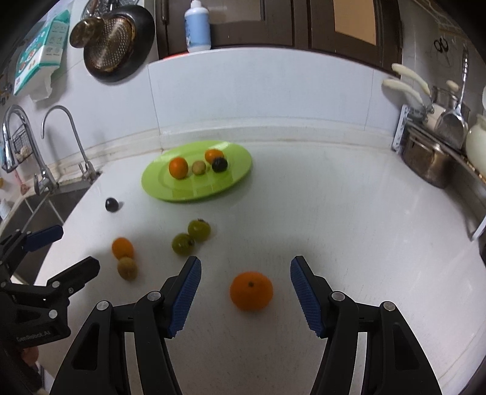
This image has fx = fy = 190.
Query: How far should the jaws open to grab the smaller orange fruit at (x=178, y=166)?
Result: 3.8 centimeters
Query: Give the depth of the lime green plate relative to the camera.
Result: 31.7 centimeters
